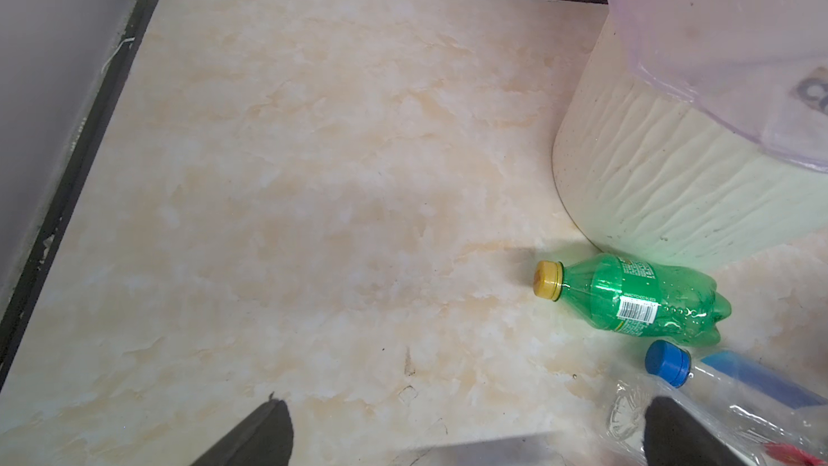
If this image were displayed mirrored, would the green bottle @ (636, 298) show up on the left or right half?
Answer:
left
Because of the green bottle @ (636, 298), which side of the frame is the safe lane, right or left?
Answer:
left
